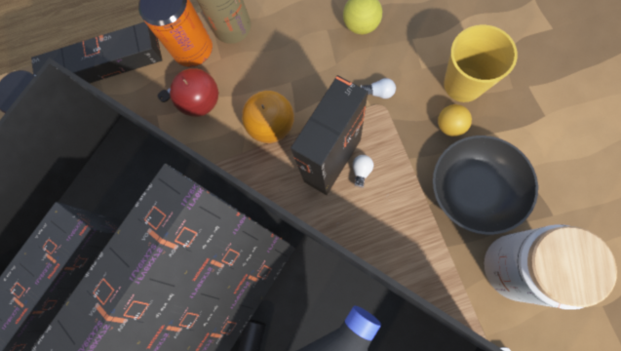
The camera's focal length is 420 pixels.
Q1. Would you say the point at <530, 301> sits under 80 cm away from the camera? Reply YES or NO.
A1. YES

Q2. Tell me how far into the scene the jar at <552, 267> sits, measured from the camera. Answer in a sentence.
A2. The picture puts the jar at <552, 267> at a depth of 42.0 cm.

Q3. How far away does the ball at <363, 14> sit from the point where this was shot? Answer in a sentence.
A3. The z-distance from the camera to the ball at <363, 14> is 59.4 cm.

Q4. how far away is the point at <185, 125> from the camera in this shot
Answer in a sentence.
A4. The depth at the point at <185, 125> is 63.2 cm.

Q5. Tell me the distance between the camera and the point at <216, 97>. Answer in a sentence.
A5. Seen from the camera, the point at <216, 97> lies at a depth of 60.4 cm.

